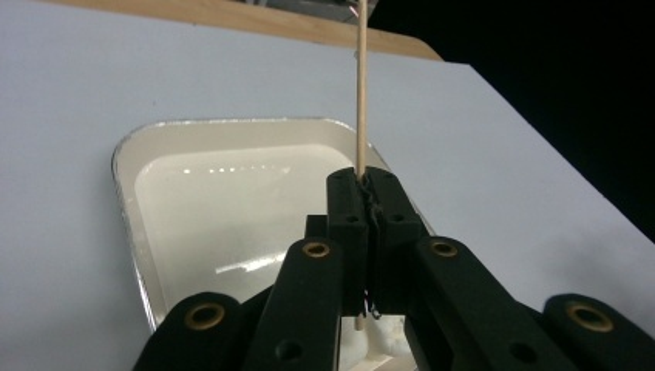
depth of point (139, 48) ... 22cm
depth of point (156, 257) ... 14cm
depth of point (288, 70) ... 28cm
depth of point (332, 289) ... 6cm
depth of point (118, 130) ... 18cm
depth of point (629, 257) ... 32cm
